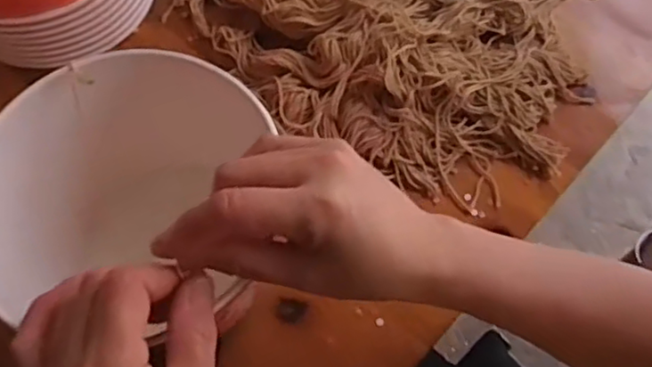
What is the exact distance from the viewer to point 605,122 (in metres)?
0.498

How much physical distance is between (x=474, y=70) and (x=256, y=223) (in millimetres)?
276

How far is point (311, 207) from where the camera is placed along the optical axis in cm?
28.1

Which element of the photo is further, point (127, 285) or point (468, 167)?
point (468, 167)

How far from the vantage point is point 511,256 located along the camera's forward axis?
13.68 inches

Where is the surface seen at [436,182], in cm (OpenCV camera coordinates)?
(8.4, -0.2, 47.8)

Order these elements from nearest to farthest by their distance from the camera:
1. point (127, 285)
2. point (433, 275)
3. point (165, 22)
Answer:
point (127, 285)
point (433, 275)
point (165, 22)

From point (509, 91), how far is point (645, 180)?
0.862m

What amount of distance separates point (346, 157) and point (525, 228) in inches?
8.73

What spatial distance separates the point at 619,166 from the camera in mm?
1221

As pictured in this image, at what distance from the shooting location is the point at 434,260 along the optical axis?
321mm

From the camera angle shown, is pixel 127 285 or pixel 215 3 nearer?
pixel 127 285

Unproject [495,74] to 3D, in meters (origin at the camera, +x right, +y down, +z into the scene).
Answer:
(0.135, -0.086, 0.497)

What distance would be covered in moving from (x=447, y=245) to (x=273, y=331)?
0.164 meters

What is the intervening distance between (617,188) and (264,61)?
3.092 ft

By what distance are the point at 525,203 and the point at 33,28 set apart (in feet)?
1.278

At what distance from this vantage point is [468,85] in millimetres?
481

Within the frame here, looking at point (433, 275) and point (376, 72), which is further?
point (376, 72)

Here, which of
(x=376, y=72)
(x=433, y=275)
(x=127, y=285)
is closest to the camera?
(x=127, y=285)

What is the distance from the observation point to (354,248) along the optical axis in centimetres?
29.0

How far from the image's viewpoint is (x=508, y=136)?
48.4 centimetres

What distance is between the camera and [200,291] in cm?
30.1

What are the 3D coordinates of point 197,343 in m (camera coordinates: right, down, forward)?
(-0.054, 0.068, 0.285)
